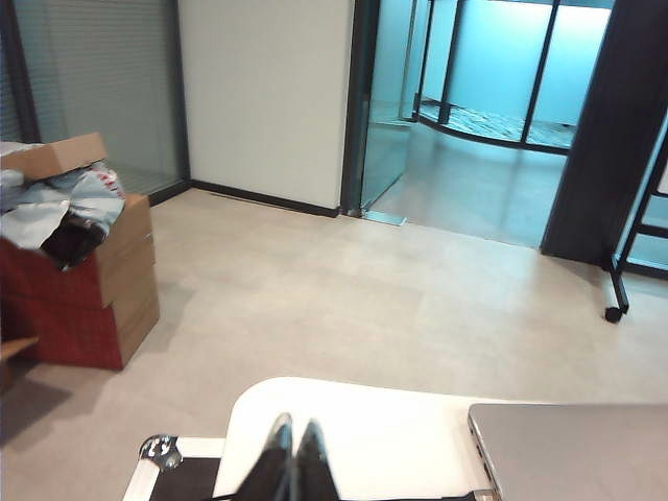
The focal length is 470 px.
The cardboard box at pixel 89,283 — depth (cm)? 127.7
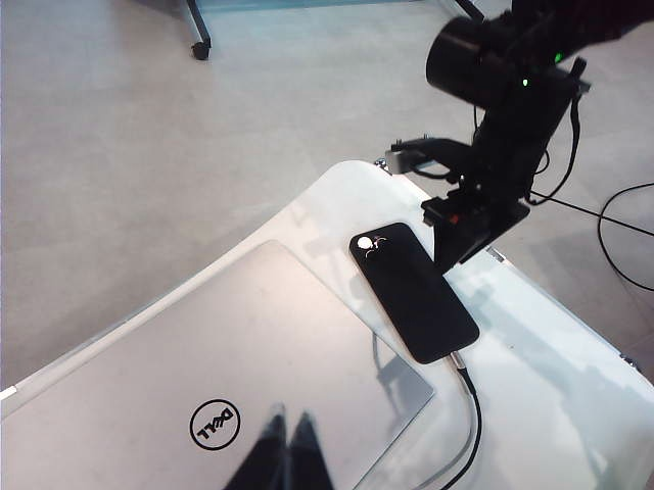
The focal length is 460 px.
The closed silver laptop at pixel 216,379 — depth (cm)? 40.2
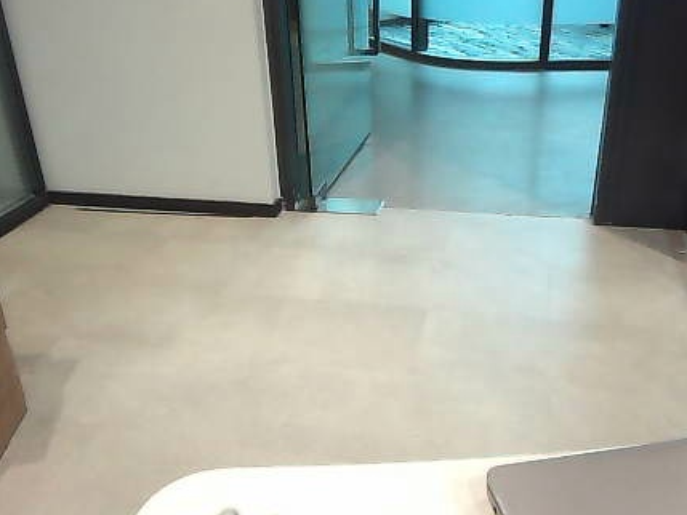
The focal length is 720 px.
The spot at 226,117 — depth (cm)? 250.1
